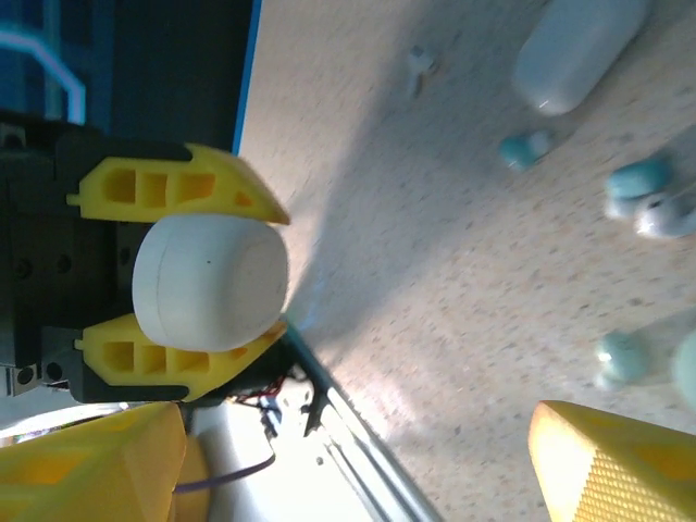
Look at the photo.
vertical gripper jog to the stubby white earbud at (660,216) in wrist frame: Up by 0.6 inches
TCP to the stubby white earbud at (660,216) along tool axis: 3.5 inches
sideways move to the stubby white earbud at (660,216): Right by 4.8 inches
